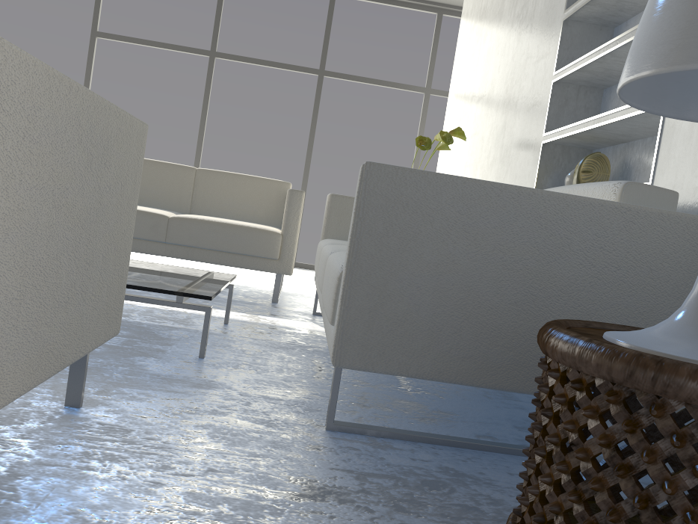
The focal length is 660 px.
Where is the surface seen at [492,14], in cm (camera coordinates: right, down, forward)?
(85, -147, 393)

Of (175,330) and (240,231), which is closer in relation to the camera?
(175,330)

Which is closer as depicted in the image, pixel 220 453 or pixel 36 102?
pixel 36 102

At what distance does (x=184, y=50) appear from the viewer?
18.8 ft

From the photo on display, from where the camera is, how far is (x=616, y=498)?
1174mm

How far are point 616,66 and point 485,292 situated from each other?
1.43 m

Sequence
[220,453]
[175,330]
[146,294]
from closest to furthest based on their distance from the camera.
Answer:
[220,453]
[175,330]
[146,294]

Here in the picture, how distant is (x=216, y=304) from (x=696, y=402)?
2.48 meters

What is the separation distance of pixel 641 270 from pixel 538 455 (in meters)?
0.65

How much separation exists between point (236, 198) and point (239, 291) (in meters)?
0.60

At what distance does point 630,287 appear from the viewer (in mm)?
1432

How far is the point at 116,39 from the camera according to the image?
5.69 m

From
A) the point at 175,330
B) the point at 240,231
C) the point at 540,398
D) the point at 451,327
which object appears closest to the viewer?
the point at 540,398

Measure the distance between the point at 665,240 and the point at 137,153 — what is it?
1113mm

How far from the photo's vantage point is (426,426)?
161 cm

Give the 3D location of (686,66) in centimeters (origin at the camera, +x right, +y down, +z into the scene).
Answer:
(43, -25, 84)

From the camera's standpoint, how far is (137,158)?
4.22 ft

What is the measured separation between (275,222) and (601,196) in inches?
102

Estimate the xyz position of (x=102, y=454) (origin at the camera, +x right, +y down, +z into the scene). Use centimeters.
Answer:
(-42, 33, 113)

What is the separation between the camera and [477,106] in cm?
397

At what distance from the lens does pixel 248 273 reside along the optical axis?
15.5 ft

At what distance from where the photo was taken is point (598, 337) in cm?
99

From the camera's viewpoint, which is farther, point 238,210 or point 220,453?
point 238,210
